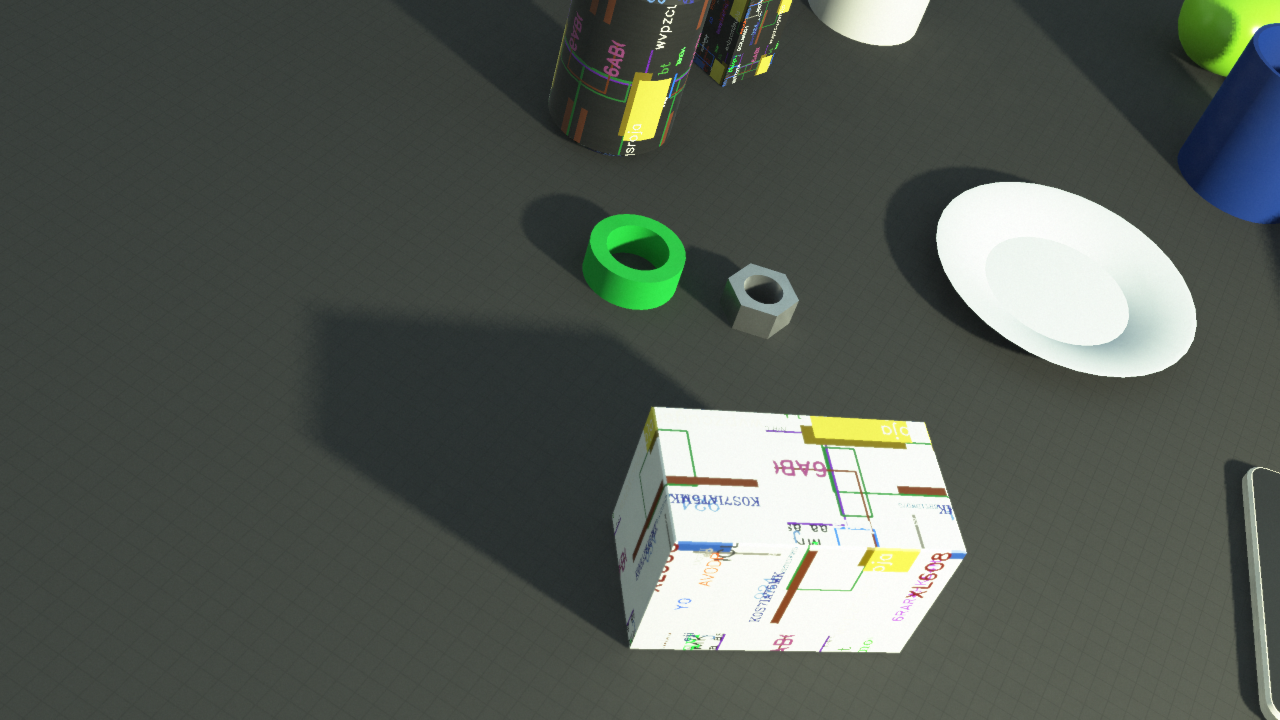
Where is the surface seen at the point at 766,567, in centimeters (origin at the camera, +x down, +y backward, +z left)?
(7.9, -55.5, -4.8)

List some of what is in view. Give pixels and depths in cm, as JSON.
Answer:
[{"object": "nut", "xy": [763, 291], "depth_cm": 74.1}, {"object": "plate", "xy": [1066, 279], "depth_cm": 81.0}]

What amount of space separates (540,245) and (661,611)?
23.6cm

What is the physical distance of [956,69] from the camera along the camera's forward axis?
3.075ft

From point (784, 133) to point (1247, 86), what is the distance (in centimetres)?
27.5

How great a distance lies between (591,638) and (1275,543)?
1.133 ft

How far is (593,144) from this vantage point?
2.577 feet

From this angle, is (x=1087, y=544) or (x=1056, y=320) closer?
(x=1087, y=544)

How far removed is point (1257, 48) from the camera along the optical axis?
0.856 m

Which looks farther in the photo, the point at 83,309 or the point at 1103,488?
the point at 1103,488

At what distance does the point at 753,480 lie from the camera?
56.4cm

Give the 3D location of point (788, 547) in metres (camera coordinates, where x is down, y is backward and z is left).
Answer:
(0.070, -0.546, -0.056)

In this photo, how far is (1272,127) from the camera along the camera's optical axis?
2.802ft

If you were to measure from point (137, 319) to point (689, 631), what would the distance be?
279 mm

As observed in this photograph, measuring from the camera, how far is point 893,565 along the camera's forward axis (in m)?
0.565

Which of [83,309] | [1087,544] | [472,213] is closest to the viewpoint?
[83,309]

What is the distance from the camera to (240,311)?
661 millimetres

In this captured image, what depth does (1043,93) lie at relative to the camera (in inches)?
37.08
